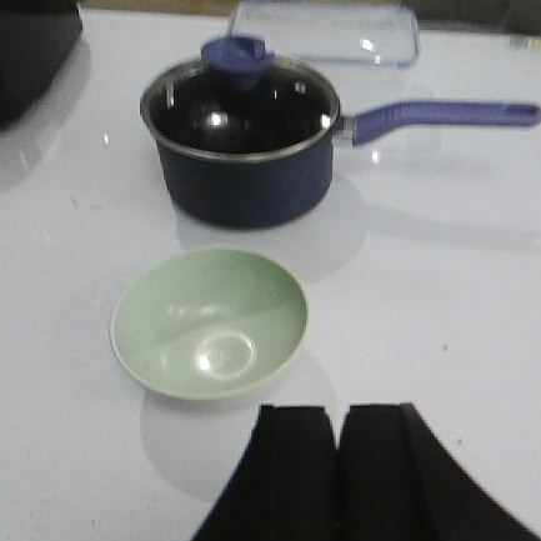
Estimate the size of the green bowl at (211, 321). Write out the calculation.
Real span ~ 13.6 cm
Opposite edges: (111, 323), (306, 323)
Apparent span = 306 - 111 = 195 px
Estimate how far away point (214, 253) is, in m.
0.476
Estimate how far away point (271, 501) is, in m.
0.086
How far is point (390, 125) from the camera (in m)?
0.558
